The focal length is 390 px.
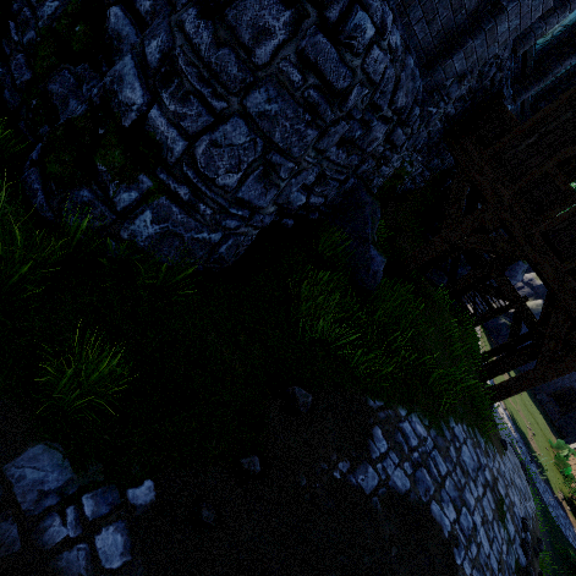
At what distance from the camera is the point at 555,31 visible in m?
10.2

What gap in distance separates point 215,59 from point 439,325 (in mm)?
7840

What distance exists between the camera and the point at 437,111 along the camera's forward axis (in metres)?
7.65

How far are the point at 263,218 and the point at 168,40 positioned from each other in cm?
218

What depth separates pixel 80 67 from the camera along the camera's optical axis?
520cm

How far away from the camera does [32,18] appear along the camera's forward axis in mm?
5738

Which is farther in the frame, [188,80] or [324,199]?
[324,199]

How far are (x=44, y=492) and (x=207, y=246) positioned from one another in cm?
298

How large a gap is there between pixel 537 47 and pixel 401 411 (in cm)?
1041

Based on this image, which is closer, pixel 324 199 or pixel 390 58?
pixel 390 58

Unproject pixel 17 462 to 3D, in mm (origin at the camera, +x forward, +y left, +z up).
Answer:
(3044, 2172, -1406)

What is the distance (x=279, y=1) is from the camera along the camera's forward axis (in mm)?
3932

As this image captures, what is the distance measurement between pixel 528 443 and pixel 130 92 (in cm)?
3192

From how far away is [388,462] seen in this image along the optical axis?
522 centimetres

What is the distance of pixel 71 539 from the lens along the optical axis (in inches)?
117

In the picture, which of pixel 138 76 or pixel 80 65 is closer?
pixel 138 76

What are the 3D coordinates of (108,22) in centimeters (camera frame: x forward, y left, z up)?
(507, 230, 338)

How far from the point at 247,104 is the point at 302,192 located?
7.95 ft

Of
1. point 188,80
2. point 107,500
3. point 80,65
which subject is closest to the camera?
point 107,500

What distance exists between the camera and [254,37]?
4.00 m

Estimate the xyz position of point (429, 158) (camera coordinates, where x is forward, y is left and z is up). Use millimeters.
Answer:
(10514, -3716, 3392)

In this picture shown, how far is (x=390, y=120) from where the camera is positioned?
652cm

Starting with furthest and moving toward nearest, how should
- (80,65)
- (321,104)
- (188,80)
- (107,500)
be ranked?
(80,65) > (321,104) > (188,80) > (107,500)
